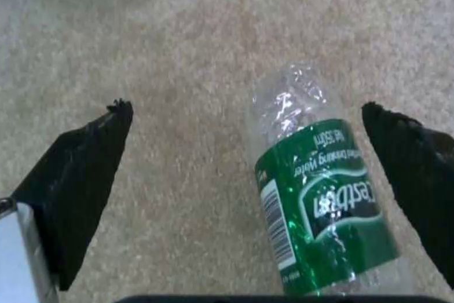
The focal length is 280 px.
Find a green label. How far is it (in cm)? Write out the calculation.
Location: (329, 235)
Edges: (268, 226), (371, 186)
Size in pixels = sqrt((371 - 268)^2 + (226 - 186)^2) = 110 px
Physical size: about 5.2 cm
Distance from the camera = focal length * physical size / size in pixels = 280 * 5.2 / 110 = 13.2 cm
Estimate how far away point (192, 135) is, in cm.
21.5
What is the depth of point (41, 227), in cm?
6.9
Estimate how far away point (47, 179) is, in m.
0.075
